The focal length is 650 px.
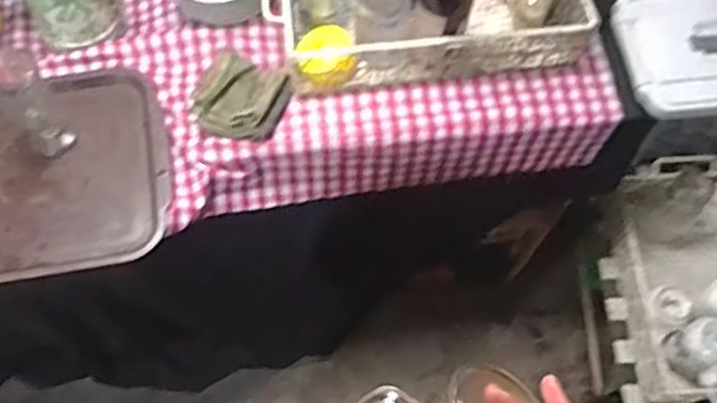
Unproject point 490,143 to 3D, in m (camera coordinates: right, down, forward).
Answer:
(0.182, -0.078, 0.929)

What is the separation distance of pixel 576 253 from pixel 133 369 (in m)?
1.107

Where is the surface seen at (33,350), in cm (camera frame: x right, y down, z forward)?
(-75.9, 34.8, 144.8)

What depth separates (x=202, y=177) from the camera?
34.62 inches

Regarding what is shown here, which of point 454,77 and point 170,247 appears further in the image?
point 170,247

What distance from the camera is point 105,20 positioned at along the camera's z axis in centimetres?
95.9

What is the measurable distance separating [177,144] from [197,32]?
0.578ft

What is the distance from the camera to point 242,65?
90.1cm

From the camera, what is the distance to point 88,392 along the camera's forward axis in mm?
1428

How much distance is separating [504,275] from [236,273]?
636 millimetres

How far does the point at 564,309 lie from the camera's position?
1.628 meters

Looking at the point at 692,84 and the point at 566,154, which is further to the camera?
the point at 692,84

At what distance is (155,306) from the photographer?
1.544 meters

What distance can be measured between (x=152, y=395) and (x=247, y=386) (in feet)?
0.722

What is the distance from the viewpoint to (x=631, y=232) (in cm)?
116.5

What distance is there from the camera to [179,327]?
1557 mm

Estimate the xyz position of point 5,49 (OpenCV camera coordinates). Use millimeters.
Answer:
(-536, -228, 966)

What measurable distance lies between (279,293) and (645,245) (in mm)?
816

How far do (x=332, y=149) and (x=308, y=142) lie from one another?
34mm

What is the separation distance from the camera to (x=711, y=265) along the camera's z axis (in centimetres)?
121.2

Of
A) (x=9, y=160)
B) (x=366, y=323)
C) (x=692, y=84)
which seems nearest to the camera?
(x=9, y=160)

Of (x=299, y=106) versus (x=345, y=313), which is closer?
(x=299, y=106)

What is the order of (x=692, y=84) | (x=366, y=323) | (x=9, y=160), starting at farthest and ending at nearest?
(x=366, y=323)
(x=692, y=84)
(x=9, y=160)
